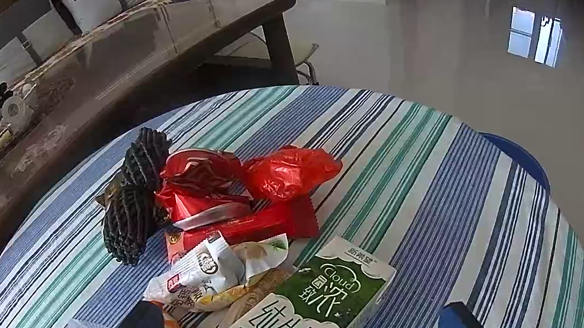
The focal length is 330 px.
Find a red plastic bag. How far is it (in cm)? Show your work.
Position in the image: (290, 171)
Endpoints: (248, 189), (332, 156)
Size in the image = √((332 - 248)² + (189 - 156)²) = 90 px
Actual size ≈ 6.8 cm
Depth = focal length × actual size / size in the image = 330 × 6.8 / 90 = 24.9 cm
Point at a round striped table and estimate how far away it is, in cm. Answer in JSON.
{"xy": [414, 209], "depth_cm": 26.6}
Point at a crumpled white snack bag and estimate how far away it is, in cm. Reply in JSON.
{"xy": [214, 274], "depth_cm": 19.8}
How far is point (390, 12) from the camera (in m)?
1.893
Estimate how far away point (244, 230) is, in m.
0.236
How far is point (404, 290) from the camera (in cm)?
22.0
